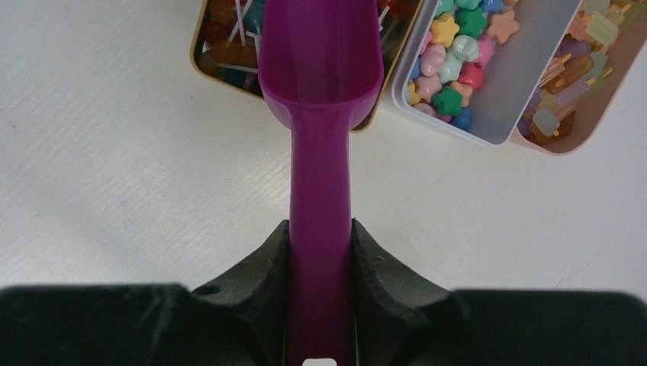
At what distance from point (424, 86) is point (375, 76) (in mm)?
124

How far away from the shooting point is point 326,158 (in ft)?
0.414

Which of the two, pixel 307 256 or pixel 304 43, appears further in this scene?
pixel 304 43

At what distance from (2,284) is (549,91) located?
0.446 metres

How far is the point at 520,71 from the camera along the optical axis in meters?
0.241

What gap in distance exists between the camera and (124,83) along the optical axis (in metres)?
0.212

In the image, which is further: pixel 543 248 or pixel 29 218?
pixel 543 248

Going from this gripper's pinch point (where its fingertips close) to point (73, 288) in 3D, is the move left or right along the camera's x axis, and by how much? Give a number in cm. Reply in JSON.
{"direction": "left", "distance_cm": 2.5}

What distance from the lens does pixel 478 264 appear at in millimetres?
360

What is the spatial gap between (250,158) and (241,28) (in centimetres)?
9.5

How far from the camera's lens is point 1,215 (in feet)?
0.712

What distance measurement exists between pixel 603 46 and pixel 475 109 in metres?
0.120

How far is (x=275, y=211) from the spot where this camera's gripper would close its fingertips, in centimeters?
12.8

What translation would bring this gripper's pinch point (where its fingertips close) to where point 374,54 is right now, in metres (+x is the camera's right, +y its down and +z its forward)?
(0.024, -0.078, 0.001)

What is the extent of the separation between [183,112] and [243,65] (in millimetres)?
64

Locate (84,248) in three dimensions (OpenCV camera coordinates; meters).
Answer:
(-0.175, 0.045, 0.238)

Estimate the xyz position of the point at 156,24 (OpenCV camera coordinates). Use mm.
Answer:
(-106, -102, 206)

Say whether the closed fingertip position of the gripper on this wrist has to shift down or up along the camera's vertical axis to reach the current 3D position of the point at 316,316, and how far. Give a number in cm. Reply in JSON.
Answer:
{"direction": "down", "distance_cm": 2.4}

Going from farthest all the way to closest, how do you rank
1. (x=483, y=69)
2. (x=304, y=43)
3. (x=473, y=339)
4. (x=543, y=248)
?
(x=543, y=248)
(x=483, y=69)
(x=304, y=43)
(x=473, y=339)

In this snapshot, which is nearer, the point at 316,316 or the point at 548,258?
the point at 316,316

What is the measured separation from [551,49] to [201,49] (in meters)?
0.227

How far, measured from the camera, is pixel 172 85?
220 millimetres

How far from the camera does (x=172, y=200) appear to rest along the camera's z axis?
0.803 feet

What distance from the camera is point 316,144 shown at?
0.128m

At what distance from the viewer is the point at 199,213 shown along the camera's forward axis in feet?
0.833

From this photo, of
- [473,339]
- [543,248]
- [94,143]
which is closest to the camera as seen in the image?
[473,339]

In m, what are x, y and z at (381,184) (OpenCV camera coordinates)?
(0.051, -0.002, 0.291)
